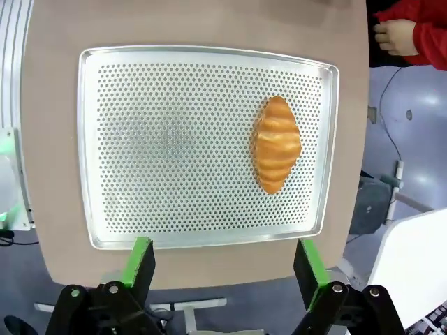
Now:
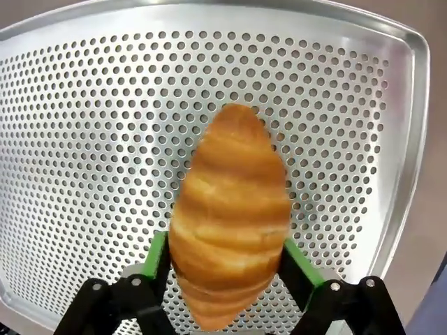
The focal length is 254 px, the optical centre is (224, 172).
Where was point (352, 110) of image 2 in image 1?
[308, 98]
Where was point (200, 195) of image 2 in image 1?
[269, 124]
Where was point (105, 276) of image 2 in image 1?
[203, 184]
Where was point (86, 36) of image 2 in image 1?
[202, 62]
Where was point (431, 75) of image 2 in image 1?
[340, 81]
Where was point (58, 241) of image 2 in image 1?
[173, 169]
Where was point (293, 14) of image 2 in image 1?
[287, 62]
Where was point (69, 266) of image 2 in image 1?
[178, 184]
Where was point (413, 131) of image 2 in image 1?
[333, 104]
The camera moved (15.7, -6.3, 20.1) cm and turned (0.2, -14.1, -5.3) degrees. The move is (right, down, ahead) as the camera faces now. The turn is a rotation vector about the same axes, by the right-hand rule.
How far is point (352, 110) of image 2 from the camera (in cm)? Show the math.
Match in image 1: (308, 98)
Lens distortion: too large to triangulate
Depth by eye ≈ 13.8 cm
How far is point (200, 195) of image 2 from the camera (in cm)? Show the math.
Match in image 1: (269, 124)
Lens distortion: small
Without the rotation = (269, 124) rotated by (-0.2, 14.1, 5.3) degrees = (342, 129)
Disparity in x = 342 − 200 = 142 px
Pixels from centre = 342 − 224 = 118 px
Depth = (focal length × move right − pixels from centre × move ahead) ÷ disparity = (254 × 15.7 − 118 × 20.1) ÷ 142 = (3987.8 − 2371.8) ÷ 142 = 1616 ÷ 142 = 11.4 cm
